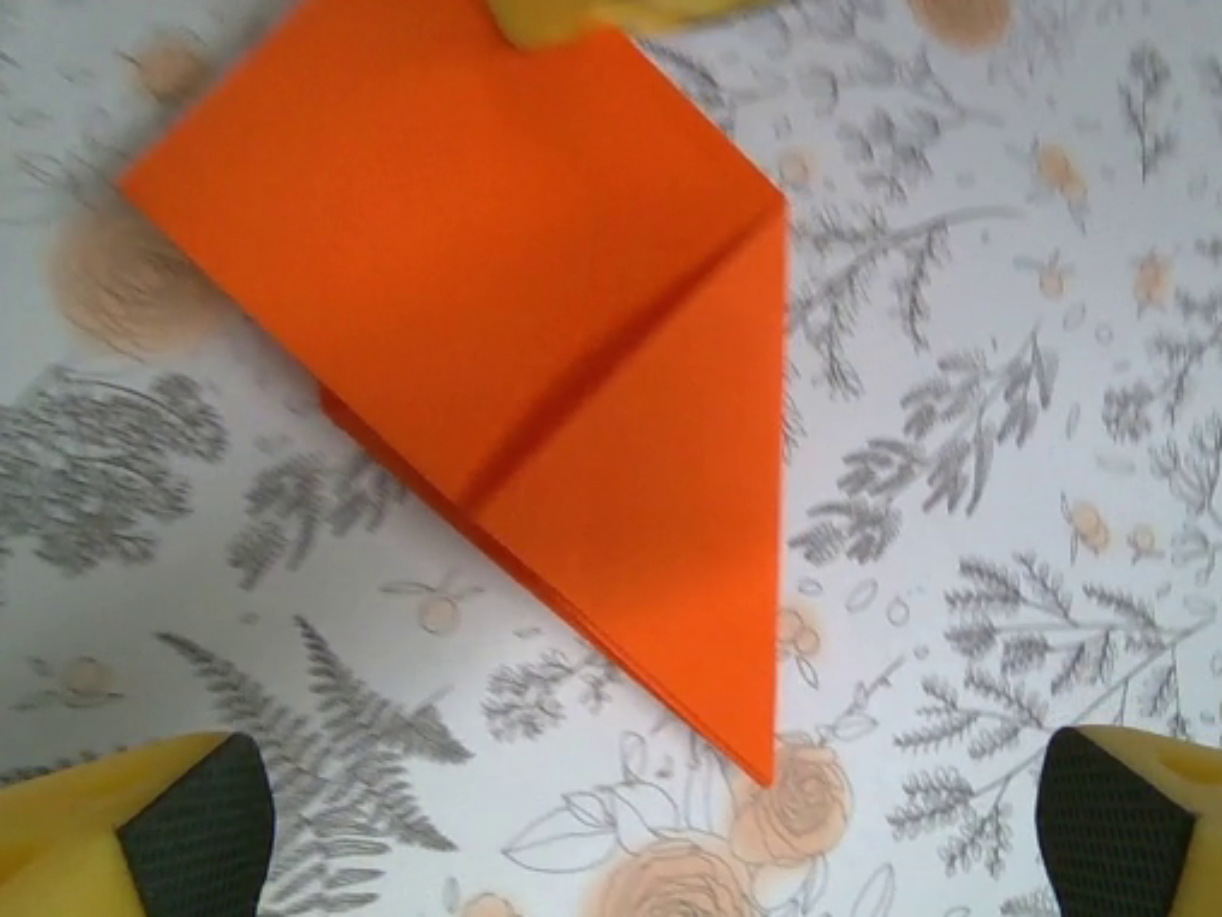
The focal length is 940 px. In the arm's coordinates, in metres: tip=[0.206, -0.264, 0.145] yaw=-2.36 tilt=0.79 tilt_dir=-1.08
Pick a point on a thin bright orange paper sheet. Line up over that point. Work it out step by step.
Thin bright orange paper sheet: at (513, 249)
Where the gripper would land: (492, 744)
Error right in the image ≈ -0.005 m, after correcting for the viewing angle (in raw pixels, the point is right of the landing spot)
Error up in the image ≈ 0.098 m
Image right, in the arm's axes = (cos(yaw), sin(yaw)) = (cos(-2.36), sin(-2.36)) = (-0.710, -0.704)
Image up, in the arm's axes = (-sin(yaw), cos(yaw)) = (0.704, -0.710)
Move = error right * image right + error up * image up = -0.005 * (-0.710, -0.704) + 0.098 * (0.704, -0.710) = (0.073, -0.066) m
Goal = tip + move = (0.206, -0.264) + (0.073, -0.066) = (0.279, -0.330) m
Length of the move = sqrt(0.073^2 + (-0.066)^2) = 0.098 m
Already lined up (within 0.02 m)? 0.098 >= 0.02, so no
